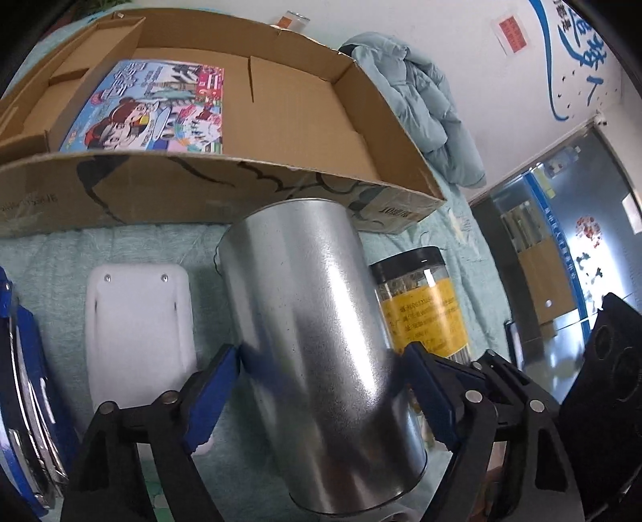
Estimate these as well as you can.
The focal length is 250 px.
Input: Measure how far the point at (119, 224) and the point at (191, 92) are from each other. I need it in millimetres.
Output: 137 mm
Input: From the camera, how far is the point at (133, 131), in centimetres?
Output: 11.2 cm
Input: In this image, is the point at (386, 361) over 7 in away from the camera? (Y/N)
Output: N
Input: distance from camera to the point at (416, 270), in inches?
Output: 6.4 in
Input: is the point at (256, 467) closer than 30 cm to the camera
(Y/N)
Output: Y
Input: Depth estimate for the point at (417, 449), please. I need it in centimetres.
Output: 9.4 cm
